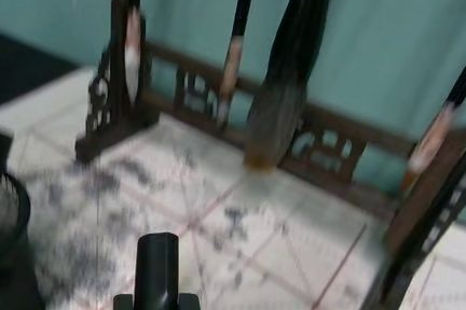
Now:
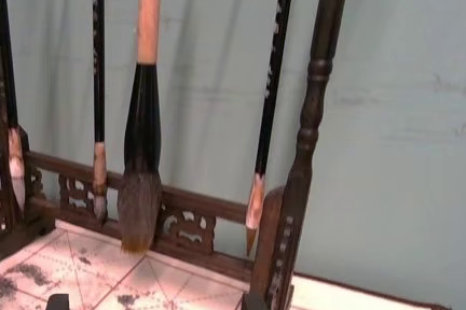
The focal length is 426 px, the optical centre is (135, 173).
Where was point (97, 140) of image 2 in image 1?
[235, 34]
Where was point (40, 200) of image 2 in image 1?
[150, 94]
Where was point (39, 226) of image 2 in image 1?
[143, 118]
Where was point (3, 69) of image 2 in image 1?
out of view
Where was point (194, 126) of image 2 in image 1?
[345, 24]
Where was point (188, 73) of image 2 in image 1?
out of view
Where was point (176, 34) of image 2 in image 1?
out of view
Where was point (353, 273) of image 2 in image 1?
out of view
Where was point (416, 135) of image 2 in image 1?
out of view
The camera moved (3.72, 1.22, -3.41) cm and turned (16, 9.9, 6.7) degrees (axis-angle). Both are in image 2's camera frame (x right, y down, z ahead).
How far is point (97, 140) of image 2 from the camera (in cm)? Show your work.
In image 1: (235, 34)
Lens distortion: small
With the camera's turn undone = (235, 34) rotated by (-16, -9.9, -6.7) degrees = (147, 154)
Shift in x = 147 - 97 = 50 px
Pixels from centre = 147 - 135 = 12 px
Depth = (focal length * move right - pixels from centre * move ahead) / shift = (426 * 3.72 - 12 * (-3.41)) / 50 = (1584.72 - (-40.92)) / 50 = 1625.64 / 50 = 32.5 cm
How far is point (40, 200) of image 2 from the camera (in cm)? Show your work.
In image 1: (150, 94)
Lens distortion: small
With the camera's turn undone = (150, 94) rotated by (-16, -9.9, -6.7) degrees = (74, 217)
Shift in x = 74 - 40 = 34 px
Pixels from centre = 74 - 135 = -61 px
Depth = (focal length * move right - pixels from centre * move ahead) / shift = (426 * 3.72 - (-61) * (-3.41)) / 34 = (1584.72 - 208.01) / 34 = 1376.71 / 34 = 40.5 cm
